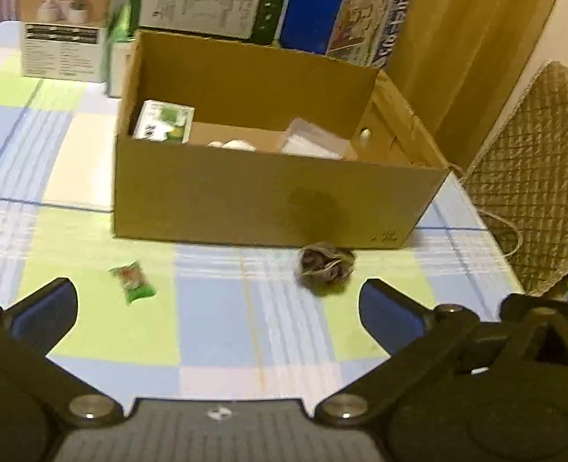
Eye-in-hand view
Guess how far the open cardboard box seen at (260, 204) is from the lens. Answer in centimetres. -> 41.0 cm
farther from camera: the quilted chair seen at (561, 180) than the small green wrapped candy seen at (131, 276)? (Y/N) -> Y
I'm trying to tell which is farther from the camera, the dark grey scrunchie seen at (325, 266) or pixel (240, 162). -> The dark grey scrunchie seen at (325, 266)
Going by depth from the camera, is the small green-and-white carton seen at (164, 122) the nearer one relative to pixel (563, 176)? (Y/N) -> Y
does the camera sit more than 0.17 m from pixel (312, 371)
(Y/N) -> Y
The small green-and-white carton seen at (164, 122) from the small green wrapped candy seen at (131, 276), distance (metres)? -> 0.173 m
